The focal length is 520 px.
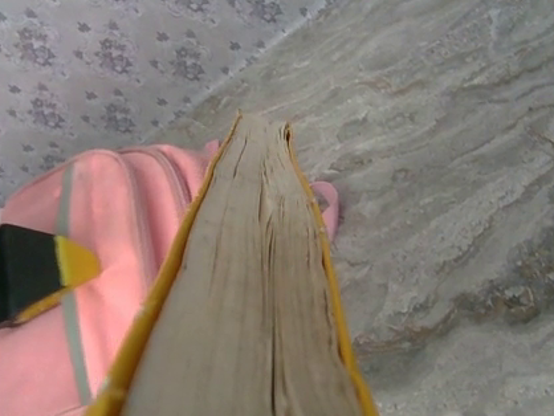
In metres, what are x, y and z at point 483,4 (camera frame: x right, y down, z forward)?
(0.179, -0.177, 0.471)

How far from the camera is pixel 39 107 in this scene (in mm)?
622

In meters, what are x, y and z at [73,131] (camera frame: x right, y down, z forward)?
(-0.262, -0.098, 0.656)

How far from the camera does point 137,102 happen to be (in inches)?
25.63

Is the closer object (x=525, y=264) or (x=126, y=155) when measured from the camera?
(x=525, y=264)

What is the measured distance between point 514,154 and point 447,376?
16.6 cm

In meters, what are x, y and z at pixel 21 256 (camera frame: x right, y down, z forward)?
(-0.161, 0.030, 0.315)

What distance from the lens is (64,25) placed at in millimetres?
565

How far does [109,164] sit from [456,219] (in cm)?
26.7

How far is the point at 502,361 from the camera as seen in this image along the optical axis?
0.311 m

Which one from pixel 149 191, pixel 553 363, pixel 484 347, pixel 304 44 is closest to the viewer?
pixel 553 363

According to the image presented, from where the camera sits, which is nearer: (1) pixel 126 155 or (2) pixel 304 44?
(1) pixel 126 155

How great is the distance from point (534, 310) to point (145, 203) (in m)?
0.278

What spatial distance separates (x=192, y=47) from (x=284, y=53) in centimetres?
11.2

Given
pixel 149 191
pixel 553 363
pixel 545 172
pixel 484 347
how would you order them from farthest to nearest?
pixel 149 191 → pixel 545 172 → pixel 484 347 → pixel 553 363

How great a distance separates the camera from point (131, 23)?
583 mm

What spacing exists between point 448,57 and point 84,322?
1.204 ft

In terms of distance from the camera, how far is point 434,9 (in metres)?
0.501

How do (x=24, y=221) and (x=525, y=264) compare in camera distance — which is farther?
(x=24, y=221)

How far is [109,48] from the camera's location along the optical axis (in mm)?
595

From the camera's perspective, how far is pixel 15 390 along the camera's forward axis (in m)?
0.354

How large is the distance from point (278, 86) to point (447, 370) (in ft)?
1.163

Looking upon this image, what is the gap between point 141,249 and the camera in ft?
1.203
